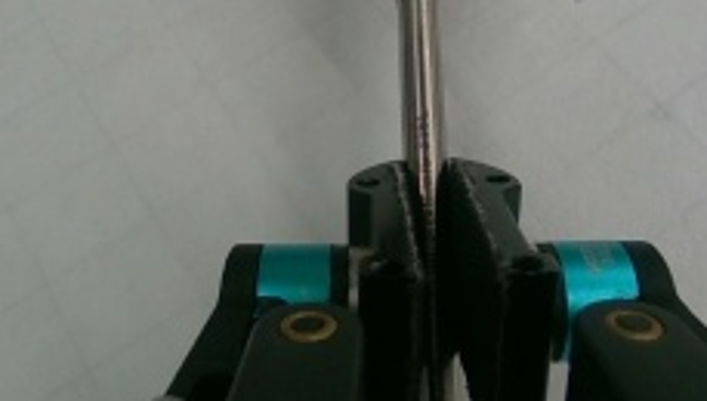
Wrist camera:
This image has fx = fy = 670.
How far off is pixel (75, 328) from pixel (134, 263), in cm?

1.6 cm

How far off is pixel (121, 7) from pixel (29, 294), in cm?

6.8 cm

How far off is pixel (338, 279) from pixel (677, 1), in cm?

10.8 cm

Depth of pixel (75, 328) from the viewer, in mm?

126 mm

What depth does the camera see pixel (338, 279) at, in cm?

8.2 cm

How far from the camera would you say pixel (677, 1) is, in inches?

5.6 in

